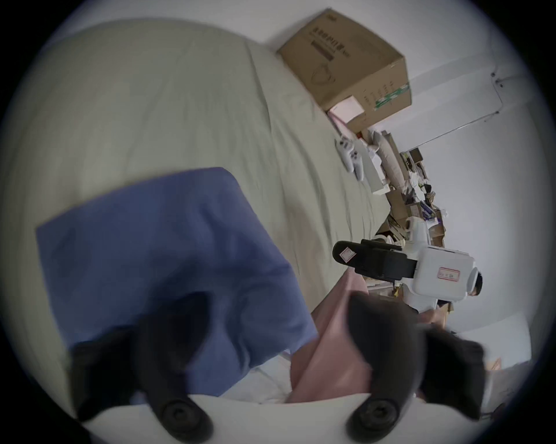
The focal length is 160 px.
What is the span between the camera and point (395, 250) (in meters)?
0.19

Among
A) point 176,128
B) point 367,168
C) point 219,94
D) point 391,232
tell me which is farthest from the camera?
point 391,232

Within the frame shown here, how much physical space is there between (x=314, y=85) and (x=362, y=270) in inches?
33.09

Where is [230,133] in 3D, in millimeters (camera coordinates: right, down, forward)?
(-75, -141, 227)

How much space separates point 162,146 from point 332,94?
74.6cm

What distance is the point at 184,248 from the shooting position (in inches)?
5.48

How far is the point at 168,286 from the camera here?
12.1 cm

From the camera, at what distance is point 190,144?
17.9cm

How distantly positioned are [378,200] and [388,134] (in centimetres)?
112.1

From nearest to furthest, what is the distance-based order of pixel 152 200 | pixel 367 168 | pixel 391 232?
pixel 152 200 < pixel 367 168 < pixel 391 232

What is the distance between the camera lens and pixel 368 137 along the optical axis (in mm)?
1042

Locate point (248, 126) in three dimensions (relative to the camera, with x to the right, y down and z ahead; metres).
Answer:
(-0.052, -0.173, 0.259)

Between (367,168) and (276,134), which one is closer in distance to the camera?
(276,134)

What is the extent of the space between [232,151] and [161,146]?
4.04 inches

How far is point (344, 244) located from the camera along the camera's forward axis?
0.767ft

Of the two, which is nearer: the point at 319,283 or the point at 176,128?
the point at 176,128

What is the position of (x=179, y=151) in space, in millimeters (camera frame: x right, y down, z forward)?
(-121, -87, 166)

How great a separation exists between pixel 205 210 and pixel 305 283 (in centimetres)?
17.8

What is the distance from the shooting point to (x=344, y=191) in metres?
0.45

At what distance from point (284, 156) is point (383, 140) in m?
1.13

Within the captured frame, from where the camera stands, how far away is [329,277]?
28.6cm

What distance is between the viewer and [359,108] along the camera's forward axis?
0.67 metres

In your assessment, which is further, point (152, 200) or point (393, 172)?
point (393, 172)
